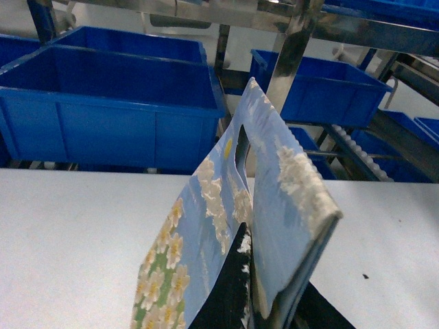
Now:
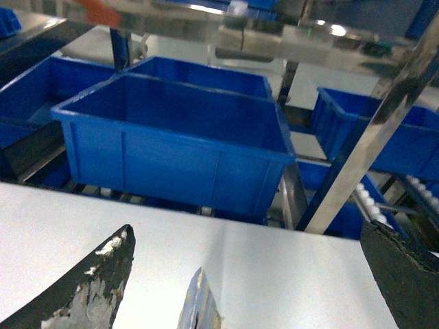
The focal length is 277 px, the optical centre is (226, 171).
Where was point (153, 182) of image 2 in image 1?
[96, 149]
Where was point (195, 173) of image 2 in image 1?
[136, 135]
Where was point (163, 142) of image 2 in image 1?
[100, 109]
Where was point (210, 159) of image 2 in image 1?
[147, 121]
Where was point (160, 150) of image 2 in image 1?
[98, 117]
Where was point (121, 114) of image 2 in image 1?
[54, 88]
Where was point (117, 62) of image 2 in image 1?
[41, 34]
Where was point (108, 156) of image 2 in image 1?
[46, 128]
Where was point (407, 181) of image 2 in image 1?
[333, 129]
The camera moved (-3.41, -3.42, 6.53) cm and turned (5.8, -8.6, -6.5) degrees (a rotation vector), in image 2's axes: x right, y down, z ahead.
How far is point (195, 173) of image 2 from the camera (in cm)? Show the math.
In image 1: (136, 135)
Lens distortion: small
Corrected for the turn = (136, 135) rotated by (-5.8, 8.6, 6.5) degrees = (184, 157)
Disparity in y = 157 - 173 = -16 px
Pixels from centre = 157 - 171 = -14 px
Depth = (focal length × move down - pixels from centre × move ahead) / disparity = (277 × (-3.42) - (-14) × 6.53) / (-16) = (-947.34 - (-91.42)) / (-16) = -855.92 / (-16) = 53.5 cm
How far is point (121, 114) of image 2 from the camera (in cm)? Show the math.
In image 1: (54, 88)
Lens distortion: small
Corrected for the turn = (54, 88) rotated by (-5.8, 8.6, 6.5) degrees = (118, 108)
Disparity in y = 108 - 114 = -6 px, too small to triangulate
Depth by eye ≈ 76.7 cm
